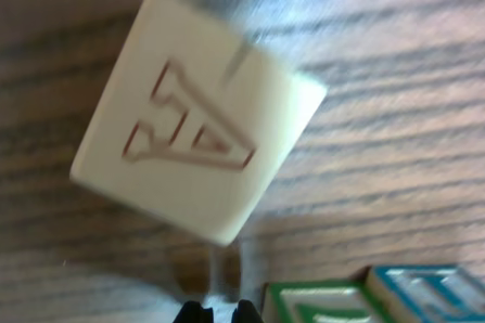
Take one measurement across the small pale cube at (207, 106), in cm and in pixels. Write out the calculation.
True size ~ 3.0 cm
Edge pixels: (158, 217), (239, 36)
Apparent size = sqrt((239 - 158)**2 + (217 - 36)**2) = 198 px
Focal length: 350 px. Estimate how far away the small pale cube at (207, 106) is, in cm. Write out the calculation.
Depth = focal length * true size / apparent size = 350 * 3.0 / 198 = 5.3 cm
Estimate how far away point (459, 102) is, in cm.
8.7
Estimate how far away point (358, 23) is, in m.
0.077
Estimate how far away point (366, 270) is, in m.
0.104
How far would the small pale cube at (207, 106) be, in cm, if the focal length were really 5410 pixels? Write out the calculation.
Depth = focal length * true size / apparent size = 5410 * 3.0 / 198 = 82.0 cm
